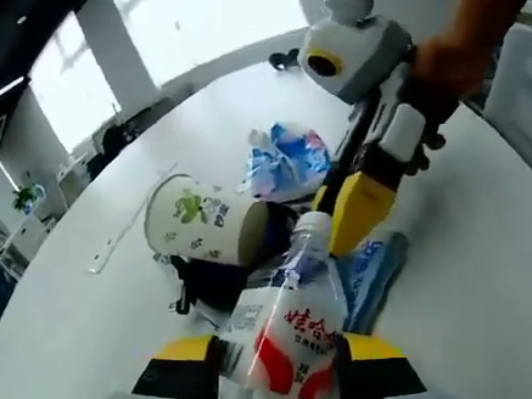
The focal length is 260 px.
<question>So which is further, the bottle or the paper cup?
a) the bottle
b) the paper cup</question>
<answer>b</answer>
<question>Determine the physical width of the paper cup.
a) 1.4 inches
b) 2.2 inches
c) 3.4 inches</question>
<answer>b</answer>
